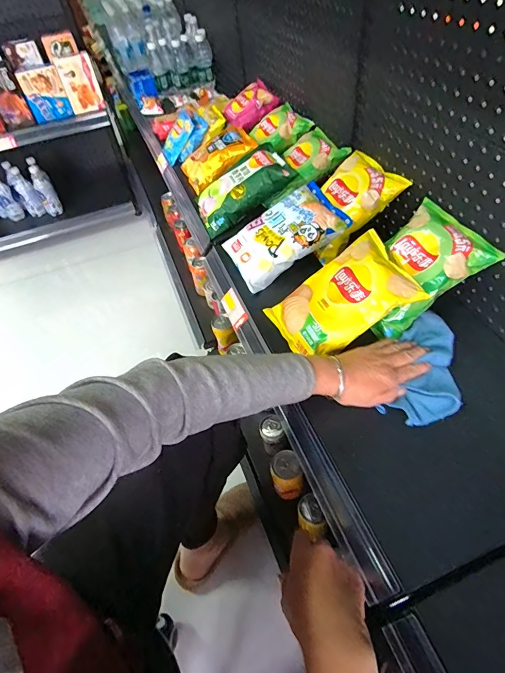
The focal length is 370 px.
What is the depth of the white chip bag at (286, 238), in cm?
74.6
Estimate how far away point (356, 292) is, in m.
0.591
